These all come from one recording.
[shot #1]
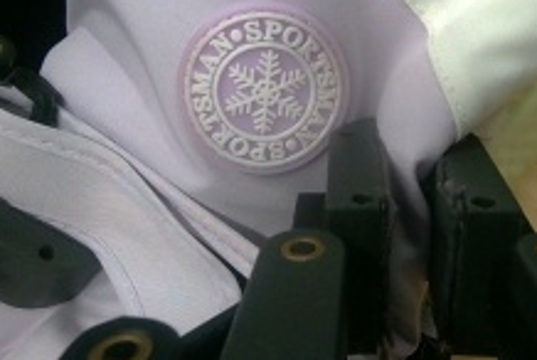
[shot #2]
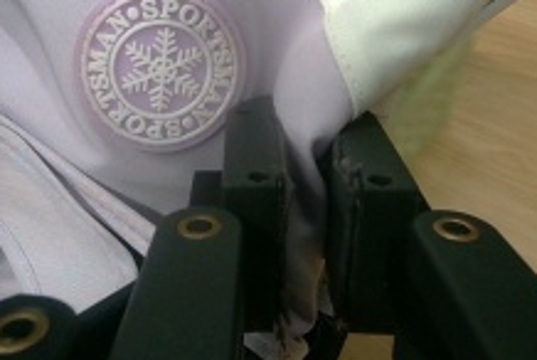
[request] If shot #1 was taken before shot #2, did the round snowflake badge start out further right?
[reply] yes
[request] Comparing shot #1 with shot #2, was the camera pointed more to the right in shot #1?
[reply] no
